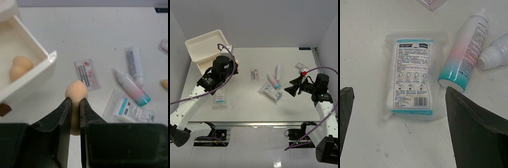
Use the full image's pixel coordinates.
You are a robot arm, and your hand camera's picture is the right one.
**Question:** Distance from the end of the fingers to the teal-ended tube at (466, 54), please.
**Answer:** 19.4 centimetres.

**Question:** Find the left/right offset of the sachet at (410, 77) relative to the tips of the gripper.
**Answer:** Right by 1.0 centimetres.

**Question:** The sachet at (410, 77): how far in front of the fingers, along the direction the hand points?
**Answer:** 10.4 centimetres.

